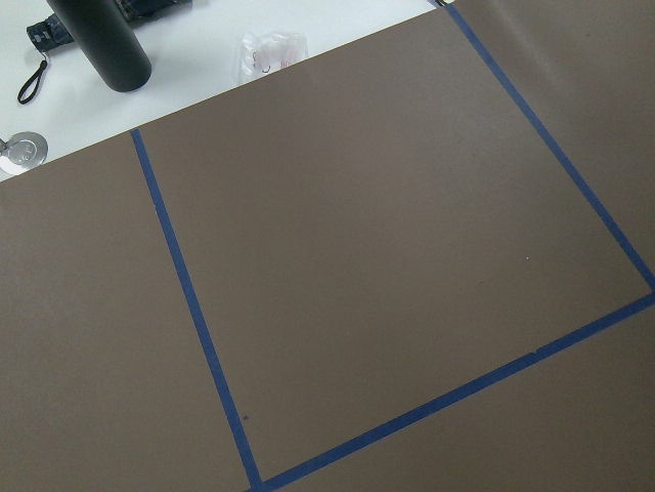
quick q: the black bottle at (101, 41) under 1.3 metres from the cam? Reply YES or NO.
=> YES.
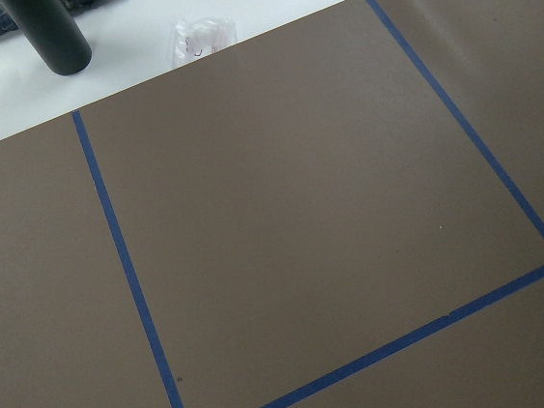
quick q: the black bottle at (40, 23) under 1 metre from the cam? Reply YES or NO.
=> YES.
